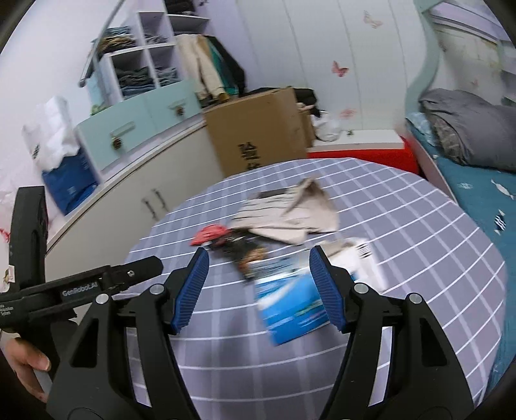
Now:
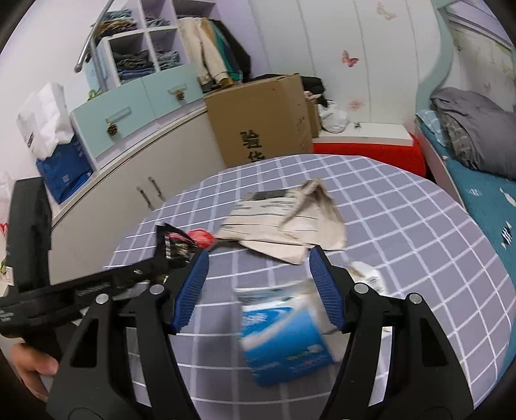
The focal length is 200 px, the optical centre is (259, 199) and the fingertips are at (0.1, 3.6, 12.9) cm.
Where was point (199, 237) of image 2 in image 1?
[213, 230]
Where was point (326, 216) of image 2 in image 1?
[321, 206]
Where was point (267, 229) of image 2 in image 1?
[272, 218]
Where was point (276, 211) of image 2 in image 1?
[278, 205]
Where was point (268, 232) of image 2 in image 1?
[273, 221]
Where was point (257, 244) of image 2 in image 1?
[264, 230]
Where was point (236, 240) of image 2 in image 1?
[246, 229]
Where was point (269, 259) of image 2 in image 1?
[275, 242]
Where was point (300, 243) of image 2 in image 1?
[300, 227]
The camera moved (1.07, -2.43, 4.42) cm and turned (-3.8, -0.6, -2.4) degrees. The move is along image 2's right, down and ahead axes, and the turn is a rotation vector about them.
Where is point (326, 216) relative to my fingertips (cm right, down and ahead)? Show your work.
Match in image 1: (321, 206)
Lens distortion: small
Without the rotation = (321, 206) rotated by (3.8, 0.6, 2.4) degrees = (323, 195)
Parallax in y = 195 - 216 = -21 px
Pixels from centre = 195 - 199 = -4 px
Depth = (focal length × move down - pixels from centre × move ahead) / parallax = (200 × (-2.43) - (-4) × 4.42) / (-21) = (-486 - (-17.68)) / (-21) = -468.32 / (-21) = 22.3 cm
Right of the camera ≈ 7.9 cm
Down from the camera ≈ 2.1 cm
Offset = (right, down, depth) - fingertips = (7.9, 2.1, 22.3) - (0.1, 3.6, 12.9) = (7.8, -1.5, 9.4) cm
If I closed now, would that point be between the fingertips? no
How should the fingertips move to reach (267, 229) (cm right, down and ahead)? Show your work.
Match in image 1: (272, 218)
Lens distortion: small
Without the rotation = (272, 218) rotated by (3.8, 0.6, 2.4) degrees = (274, 205)
Parallax in y = 205 - 229 = -24 px
Pixels from centre = 205 - 199 = 6 px
Depth = (focal length × move down - pixels from centre × move ahead) / parallax = (200 × (-2.43) - 6 × 4.42) / (-24) = (-486 - 26.52) / (-24) = -512.52 / (-24) = 21.4 cm
Right of the camera = (x - centre x) × depth / focal length = (267 - 259) × 21.4 / 200 = 0.9 cm
Down from the camera = (y - centre y) × depth / focal length = (229 - 199) × 21.4 / 200 = 3.2 cm
Offset = (right, down, depth) - fingertips = (0.9, 3.2, 21.4) - (0.1, 3.6, 12.9) = (0.8, -0.4, 8.5) cm
If I closed now, would that point be between the fingertips? no
